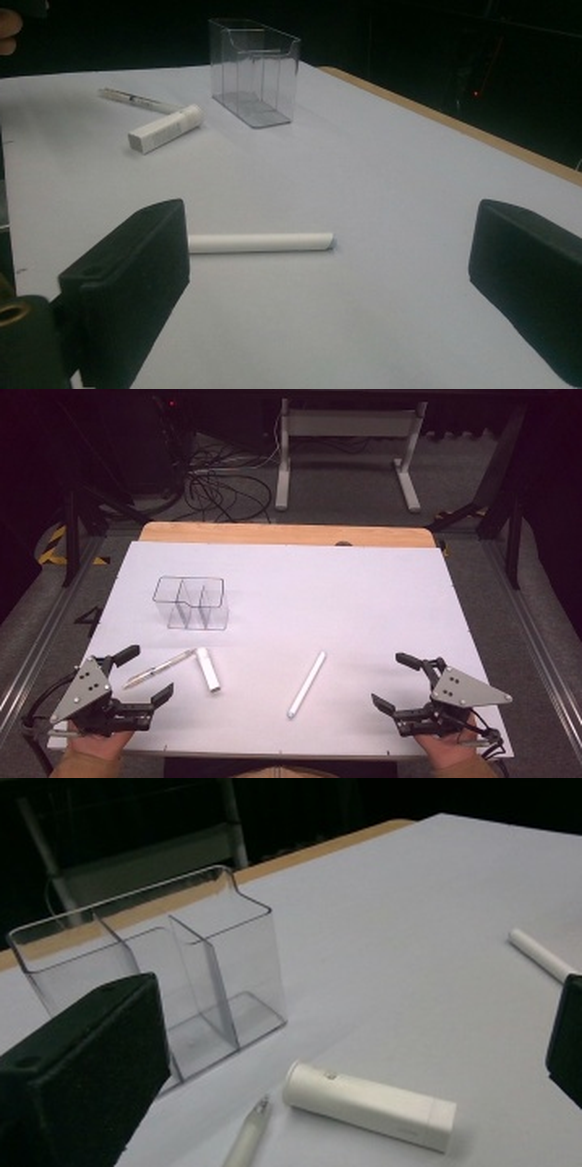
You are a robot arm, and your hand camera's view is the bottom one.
What's the camera's distance to the long white stick at column 542, row 952? Use cm. Round it.
33 centimeters
How far does the short white tube at column 372, row 1104 extend at its longest? Use cm. Round it.
9 centimeters
i need the depth for the short white tube at column 372, row 1104
Use cm. Round it.
22 centimeters
Would a 4 centimeters slot accommodate the short white tube at column 372, row 1104 widthwise? Reply YES or NO.
YES
